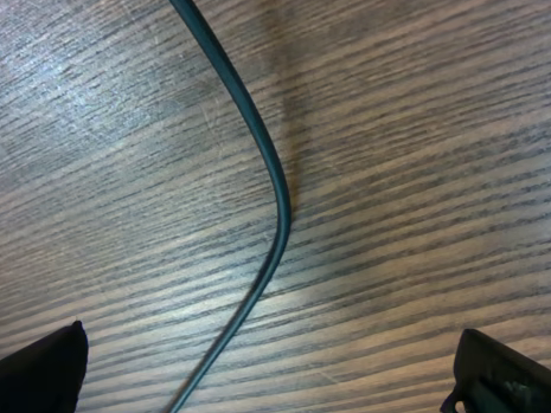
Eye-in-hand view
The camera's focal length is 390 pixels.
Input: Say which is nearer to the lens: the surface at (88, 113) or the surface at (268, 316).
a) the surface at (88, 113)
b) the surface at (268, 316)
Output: a
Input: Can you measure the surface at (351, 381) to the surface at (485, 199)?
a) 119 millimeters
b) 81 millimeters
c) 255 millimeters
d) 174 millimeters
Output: b
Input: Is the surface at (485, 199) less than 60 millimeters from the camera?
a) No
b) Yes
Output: a
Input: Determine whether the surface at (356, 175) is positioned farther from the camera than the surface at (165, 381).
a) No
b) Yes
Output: a
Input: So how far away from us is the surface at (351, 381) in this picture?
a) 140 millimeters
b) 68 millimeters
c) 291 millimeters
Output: a
